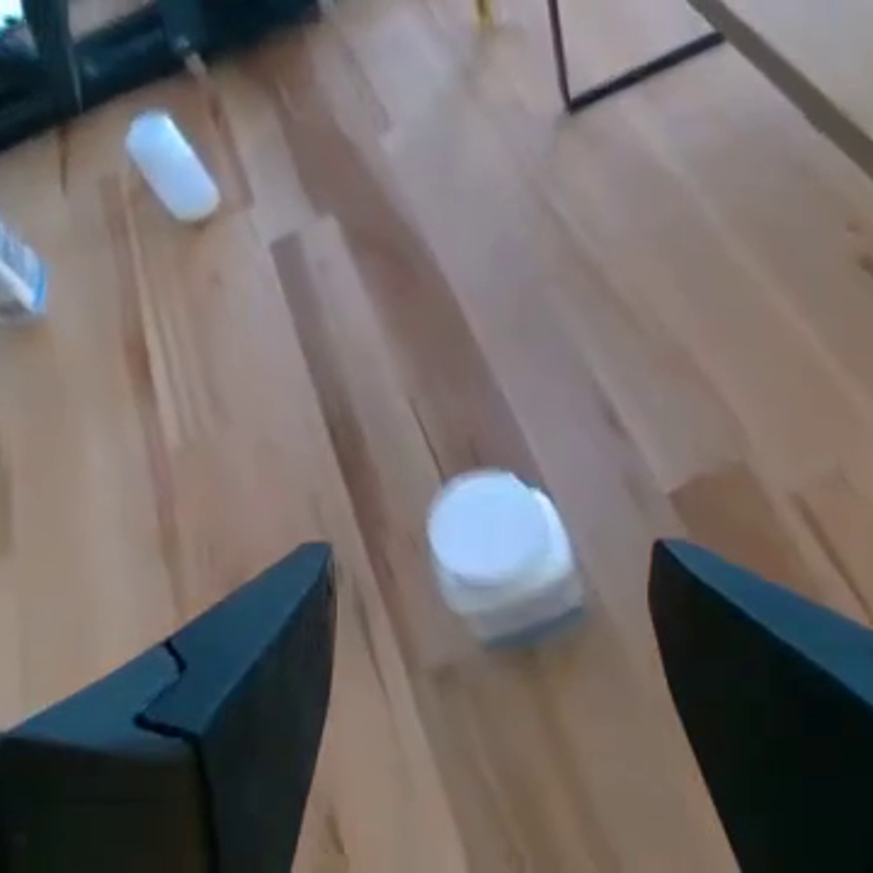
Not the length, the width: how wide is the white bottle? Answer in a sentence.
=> For the white bottle, the width is 48 mm.
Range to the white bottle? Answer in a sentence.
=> The white bottle lies at roughly 257 mm from the camera.
